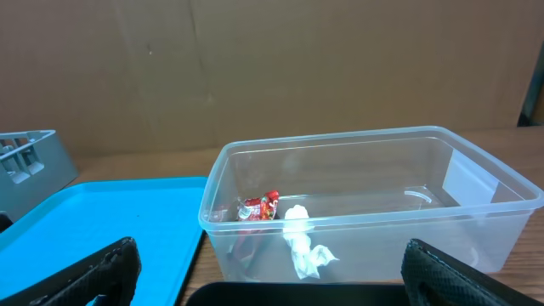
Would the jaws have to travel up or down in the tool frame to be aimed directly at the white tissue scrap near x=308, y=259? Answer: down
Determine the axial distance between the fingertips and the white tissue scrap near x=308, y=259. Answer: 13.8 centimetres
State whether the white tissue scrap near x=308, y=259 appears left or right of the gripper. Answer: right
